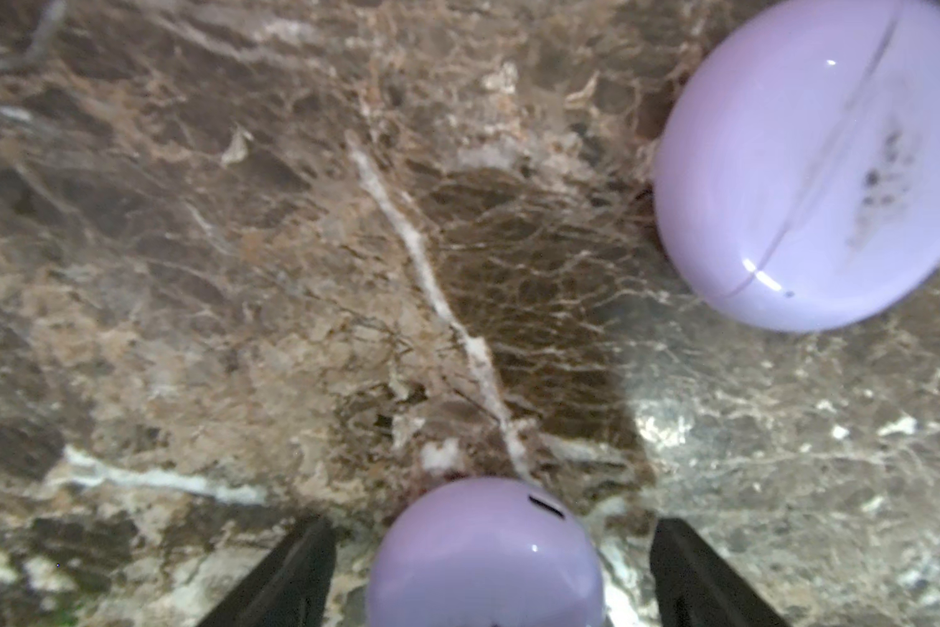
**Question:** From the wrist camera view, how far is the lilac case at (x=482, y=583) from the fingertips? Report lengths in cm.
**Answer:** 1.9 cm.

